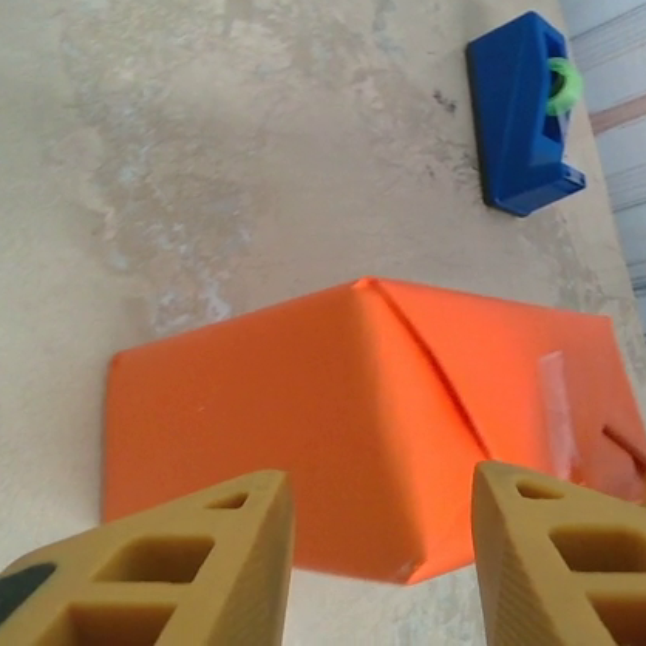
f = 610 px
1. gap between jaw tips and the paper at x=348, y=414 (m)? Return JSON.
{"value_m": 0.05}
